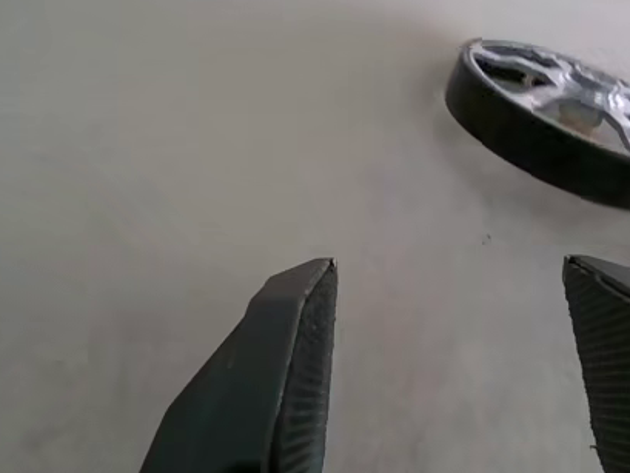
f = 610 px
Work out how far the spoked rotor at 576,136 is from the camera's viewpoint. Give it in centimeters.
roughly 15.4 cm
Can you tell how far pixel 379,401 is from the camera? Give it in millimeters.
roughly 132 mm
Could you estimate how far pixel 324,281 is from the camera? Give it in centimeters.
roughly 10.7 cm
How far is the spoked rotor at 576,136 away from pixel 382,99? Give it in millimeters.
roughly 64 mm
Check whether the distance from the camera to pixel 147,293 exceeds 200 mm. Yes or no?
no
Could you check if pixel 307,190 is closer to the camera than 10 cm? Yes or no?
no
